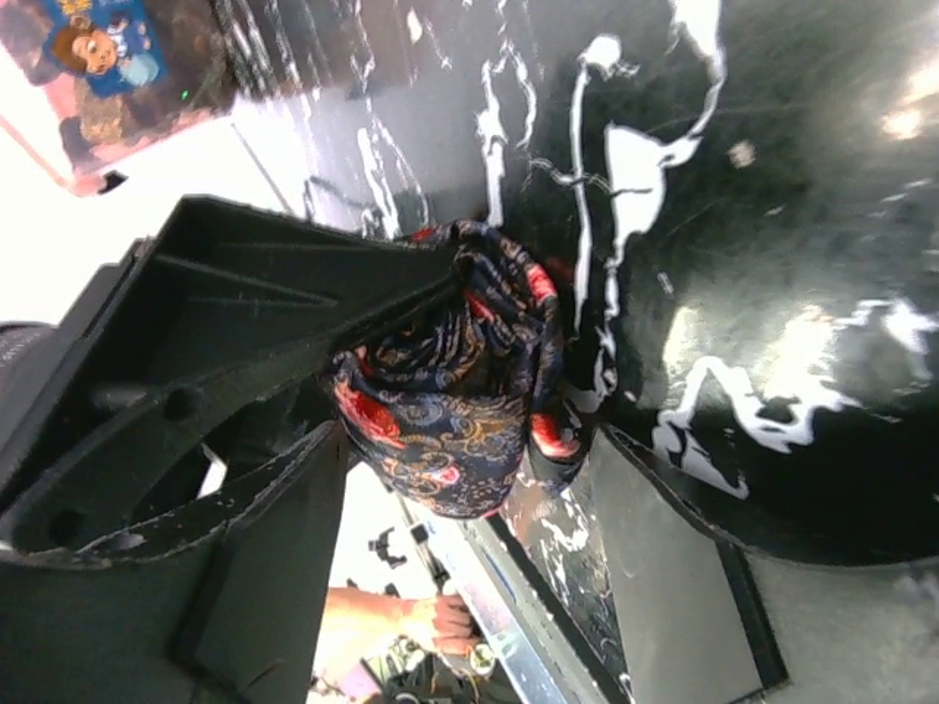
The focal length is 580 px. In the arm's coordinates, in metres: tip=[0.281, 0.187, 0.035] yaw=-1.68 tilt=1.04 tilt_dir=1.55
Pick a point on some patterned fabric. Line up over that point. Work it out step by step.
Patterned fabric: pixel (445, 402)
Spot straight below the gripper: (468, 433)
Error right in the image ≈ -0.003 m
Error up in the image ≈ 0.016 m
Image right, in the arm's axes = (cos(yaw), sin(yaw)) = (cos(-1.68), sin(-1.68)) = (-0.109, -0.994)
Image up, in the arm's axes = (-sin(yaw), cos(yaw)) = (0.994, -0.109)
Move = error right · image right + error up · image up = -0.003 · (-0.109, -0.994) + 0.016 · (0.994, -0.109) = (0.016, 0.001) m
New position = tip + move = (0.281, 0.187) + (0.016, 0.001) = (0.297, 0.188) m
Length of the move = √(0.016² + 0.001²) = 0.016 m
Lined up before moving (within 0.02 m)? 0.016 < 0.02, so yes
